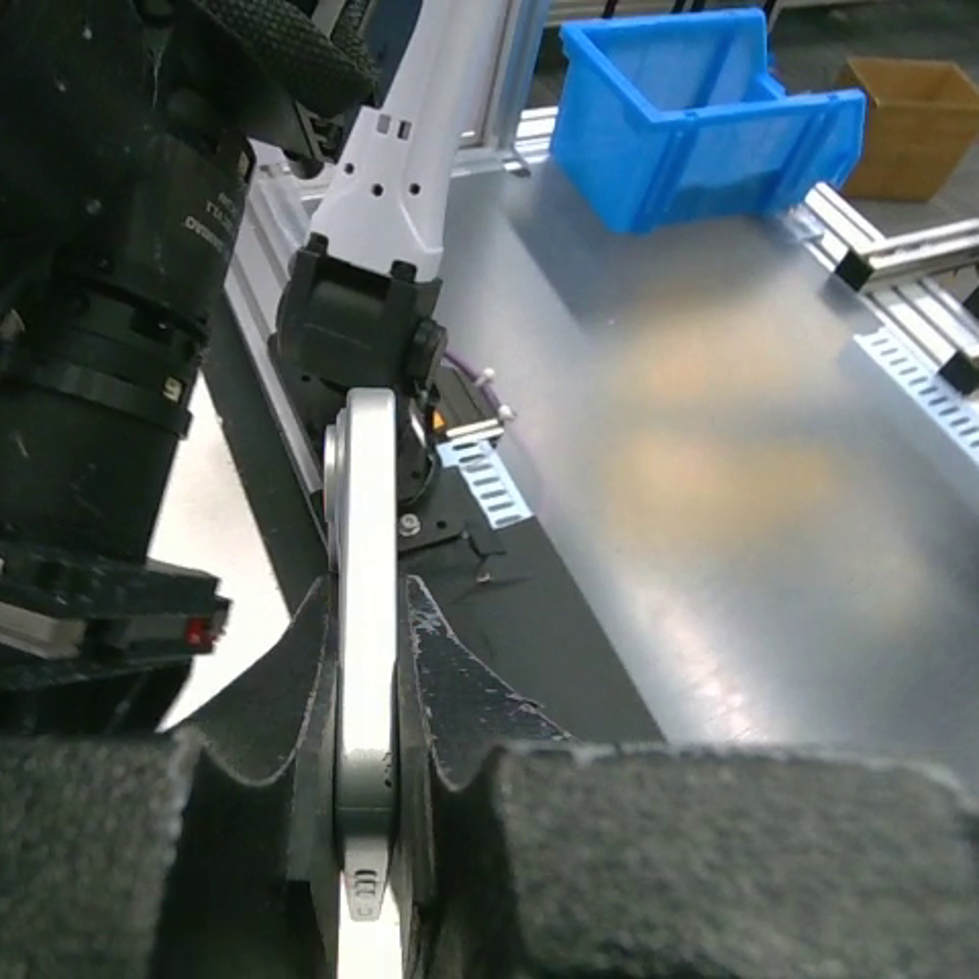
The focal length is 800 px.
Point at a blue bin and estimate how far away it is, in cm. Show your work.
Position in the image: (676, 123)
Edges: (555, 131), (864, 106)
Span in pixels = √((864 − 555)² + (131 − 106)²) = 310 px
Physical span ≈ 24.7 cm
Depth = focal length × physical span ÷ span in pixels = 800 × 24.7 ÷ 310 = 63.7 cm
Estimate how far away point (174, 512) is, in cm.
48.8
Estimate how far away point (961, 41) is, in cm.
277.7
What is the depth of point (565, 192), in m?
0.715
